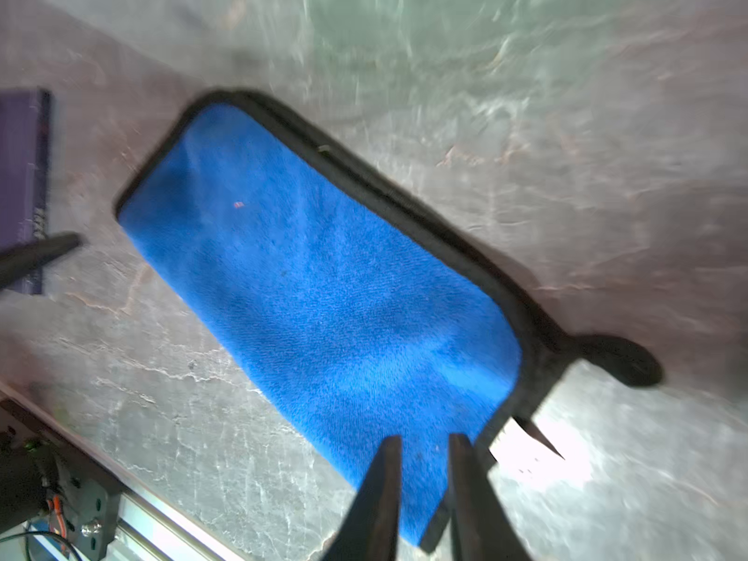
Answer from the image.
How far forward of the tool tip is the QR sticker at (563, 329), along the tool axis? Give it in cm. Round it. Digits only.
QR sticker not visible
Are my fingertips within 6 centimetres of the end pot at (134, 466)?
can't see any end pot
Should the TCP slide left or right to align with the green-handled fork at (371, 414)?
not in frame
